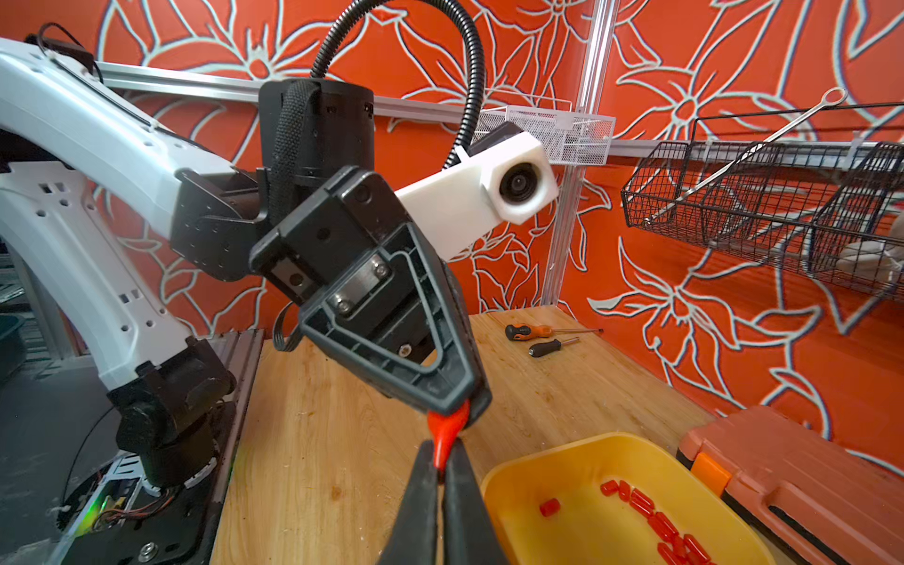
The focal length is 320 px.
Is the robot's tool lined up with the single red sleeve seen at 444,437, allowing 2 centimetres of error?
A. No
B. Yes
B
